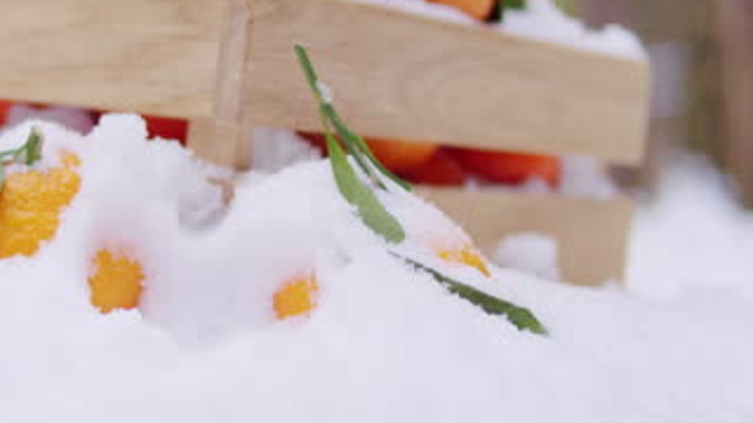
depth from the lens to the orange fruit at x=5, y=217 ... 57.0 cm.
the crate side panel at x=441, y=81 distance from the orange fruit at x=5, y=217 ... 23.3 cm.
